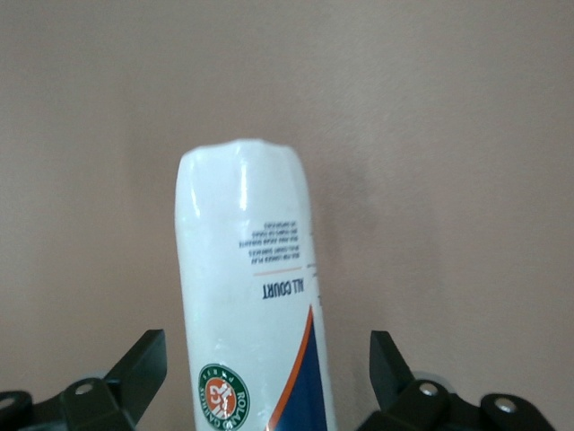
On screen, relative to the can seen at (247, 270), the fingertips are lower.
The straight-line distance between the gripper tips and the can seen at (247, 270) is 0.04 m.
